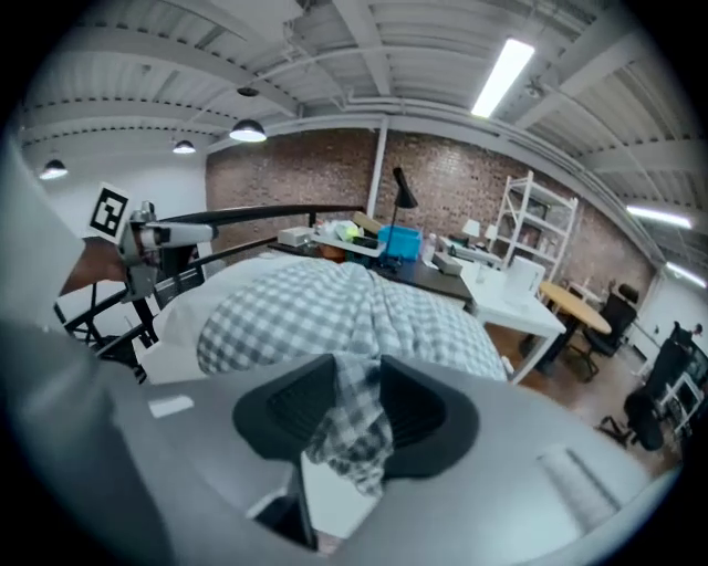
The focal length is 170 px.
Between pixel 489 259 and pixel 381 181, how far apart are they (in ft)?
6.823

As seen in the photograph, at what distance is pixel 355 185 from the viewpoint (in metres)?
2.806

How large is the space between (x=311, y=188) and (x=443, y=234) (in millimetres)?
2650

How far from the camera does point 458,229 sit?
2.474 metres

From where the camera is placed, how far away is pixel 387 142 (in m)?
2.350

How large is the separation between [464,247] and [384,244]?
5.319 ft

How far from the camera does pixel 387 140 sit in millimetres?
2342

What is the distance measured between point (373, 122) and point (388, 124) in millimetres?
273

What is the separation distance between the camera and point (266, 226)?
3.824 metres

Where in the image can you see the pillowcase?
(352, 426)

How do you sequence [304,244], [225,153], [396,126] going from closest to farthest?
[304,244] < [396,126] < [225,153]

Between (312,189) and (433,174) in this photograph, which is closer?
(433,174)

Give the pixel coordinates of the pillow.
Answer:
(331, 305)

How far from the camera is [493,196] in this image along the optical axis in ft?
6.836

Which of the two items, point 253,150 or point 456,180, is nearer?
point 456,180

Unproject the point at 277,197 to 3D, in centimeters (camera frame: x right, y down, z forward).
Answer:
(-180.8, -180.6, 342.9)

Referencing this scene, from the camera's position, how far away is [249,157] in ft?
10.784

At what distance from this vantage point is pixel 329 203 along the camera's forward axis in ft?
10.147

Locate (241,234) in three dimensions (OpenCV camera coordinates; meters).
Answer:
(-3.333, -1.197, 4.260)
